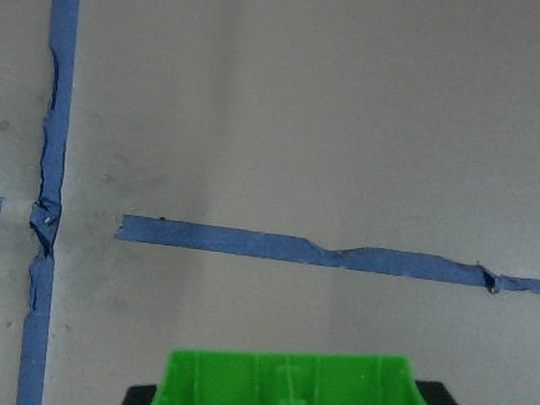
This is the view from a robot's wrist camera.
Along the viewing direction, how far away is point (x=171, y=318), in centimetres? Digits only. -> 23.8
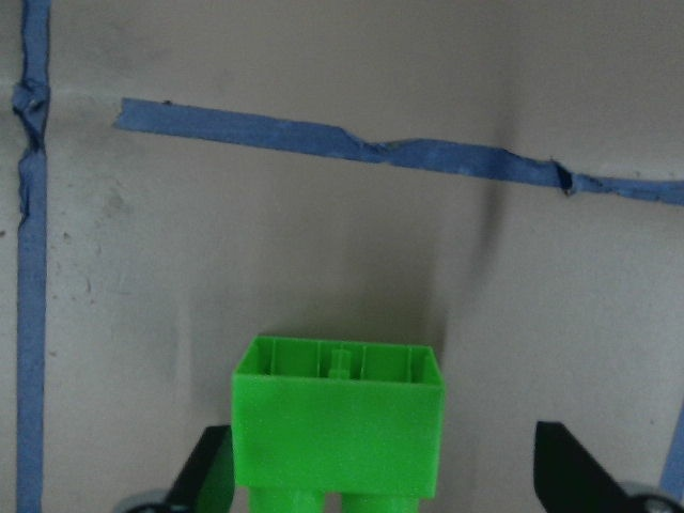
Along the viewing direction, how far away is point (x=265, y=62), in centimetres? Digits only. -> 16.1
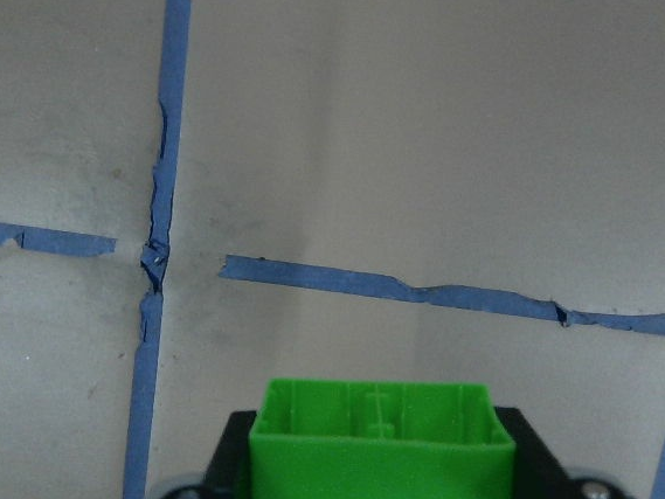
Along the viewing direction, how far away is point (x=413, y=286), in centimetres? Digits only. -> 23.6
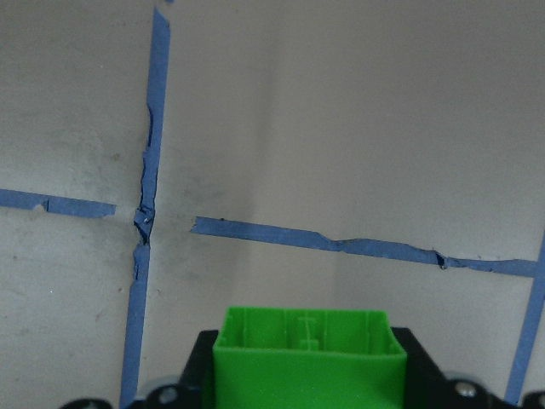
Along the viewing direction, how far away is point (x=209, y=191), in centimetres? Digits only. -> 23.1
